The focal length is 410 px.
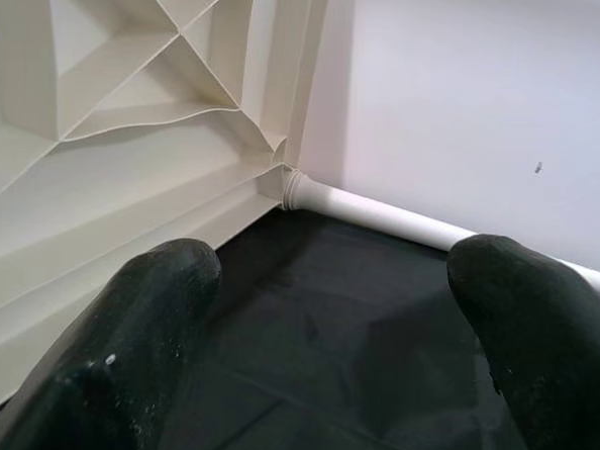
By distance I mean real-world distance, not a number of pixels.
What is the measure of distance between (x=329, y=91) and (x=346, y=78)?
0.086 feet

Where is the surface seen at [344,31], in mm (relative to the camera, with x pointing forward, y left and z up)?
(488, -54, 234)

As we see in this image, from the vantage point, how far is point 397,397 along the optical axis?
0.31 metres

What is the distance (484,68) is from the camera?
45.0cm

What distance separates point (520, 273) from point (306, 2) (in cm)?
43.3

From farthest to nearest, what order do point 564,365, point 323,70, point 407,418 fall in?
point 323,70 > point 407,418 > point 564,365

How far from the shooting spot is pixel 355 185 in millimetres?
527

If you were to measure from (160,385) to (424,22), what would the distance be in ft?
1.65

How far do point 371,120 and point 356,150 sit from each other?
0.133 ft

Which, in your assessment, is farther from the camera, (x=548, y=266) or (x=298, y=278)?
(x=298, y=278)

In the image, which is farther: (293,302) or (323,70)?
(323,70)

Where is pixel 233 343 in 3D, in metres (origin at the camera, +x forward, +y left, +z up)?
(0.322, 0.052, -0.092)

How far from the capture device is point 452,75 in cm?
46.5

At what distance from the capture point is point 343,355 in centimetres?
33.6

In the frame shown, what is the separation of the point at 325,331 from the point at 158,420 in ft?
0.98

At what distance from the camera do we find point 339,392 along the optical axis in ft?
0.98

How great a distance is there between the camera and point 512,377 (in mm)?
76

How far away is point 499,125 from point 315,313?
29.7 centimetres

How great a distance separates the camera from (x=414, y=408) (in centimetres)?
30.0

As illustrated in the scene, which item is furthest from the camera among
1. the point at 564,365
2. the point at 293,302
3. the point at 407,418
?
the point at 293,302

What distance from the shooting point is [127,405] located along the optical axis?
0.206 ft

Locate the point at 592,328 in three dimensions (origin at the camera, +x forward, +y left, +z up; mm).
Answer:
(62, -44, -16)

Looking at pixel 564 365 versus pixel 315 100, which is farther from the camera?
pixel 315 100
